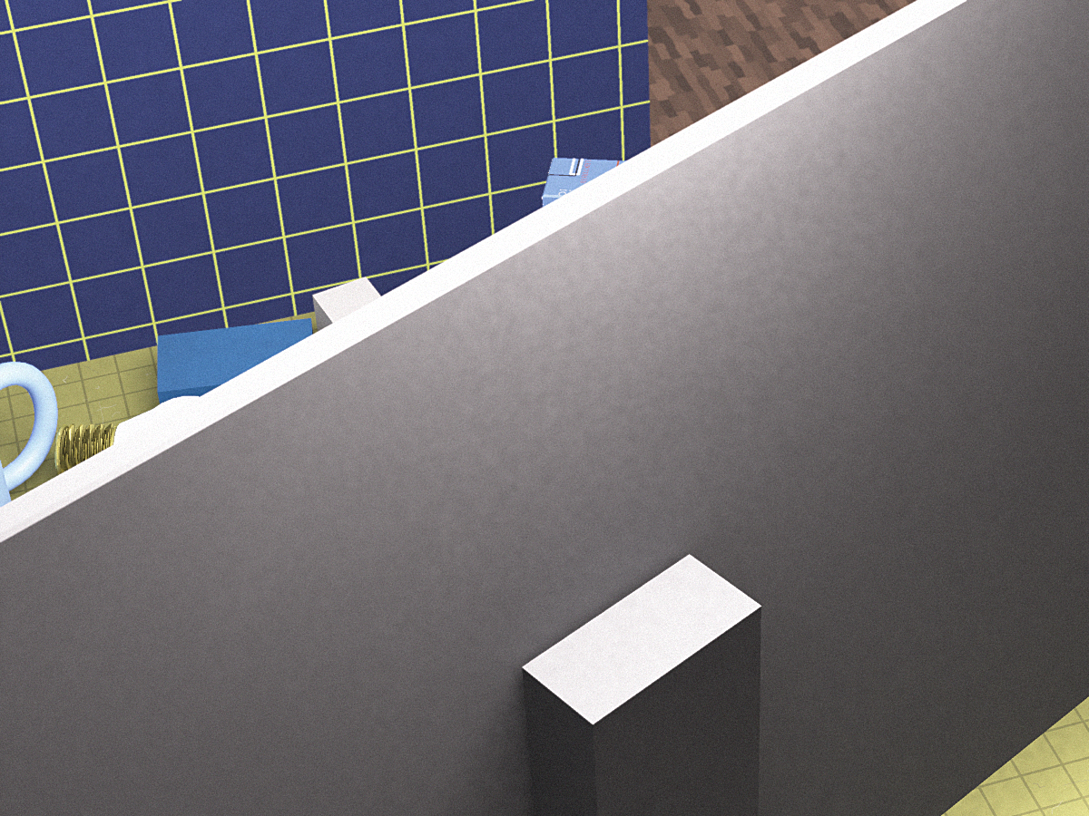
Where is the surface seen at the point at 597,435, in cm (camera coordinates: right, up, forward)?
(1.2, -0.6, 53.1)

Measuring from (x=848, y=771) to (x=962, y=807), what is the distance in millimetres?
187

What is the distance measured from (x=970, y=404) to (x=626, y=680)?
0.496 feet

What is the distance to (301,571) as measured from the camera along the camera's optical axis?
484 mm

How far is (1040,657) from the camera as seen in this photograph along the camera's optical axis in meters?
0.754

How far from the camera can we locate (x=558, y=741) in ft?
1.825

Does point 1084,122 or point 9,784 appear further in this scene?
point 1084,122

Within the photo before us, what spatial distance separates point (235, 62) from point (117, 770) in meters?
0.995

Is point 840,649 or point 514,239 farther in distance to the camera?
point 840,649

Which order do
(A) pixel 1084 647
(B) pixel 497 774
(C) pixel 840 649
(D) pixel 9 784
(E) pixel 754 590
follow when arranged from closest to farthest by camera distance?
1. (D) pixel 9 784
2. (B) pixel 497 774
3. (E) pixel 754 590
4. (C) pixel 840 649
5. (A) pixel 1084 647

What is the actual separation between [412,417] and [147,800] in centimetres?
9.7

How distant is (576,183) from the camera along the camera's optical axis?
3.406ft

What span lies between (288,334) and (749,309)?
0.532 metres

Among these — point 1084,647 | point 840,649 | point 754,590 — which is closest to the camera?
point 754,590

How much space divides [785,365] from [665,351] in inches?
1.90

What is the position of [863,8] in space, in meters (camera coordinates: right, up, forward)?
(0.351, 0.440, 2.565)

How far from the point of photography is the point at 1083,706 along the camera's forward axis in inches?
35.60

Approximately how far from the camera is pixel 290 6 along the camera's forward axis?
1.410 metres

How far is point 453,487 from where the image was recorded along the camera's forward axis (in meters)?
0.505

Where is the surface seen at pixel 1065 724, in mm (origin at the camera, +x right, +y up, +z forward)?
(201, -122, 898)

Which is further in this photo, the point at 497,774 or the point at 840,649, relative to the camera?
the point at 840,649

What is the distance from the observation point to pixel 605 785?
0.555 meters

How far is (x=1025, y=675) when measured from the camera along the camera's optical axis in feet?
2.468
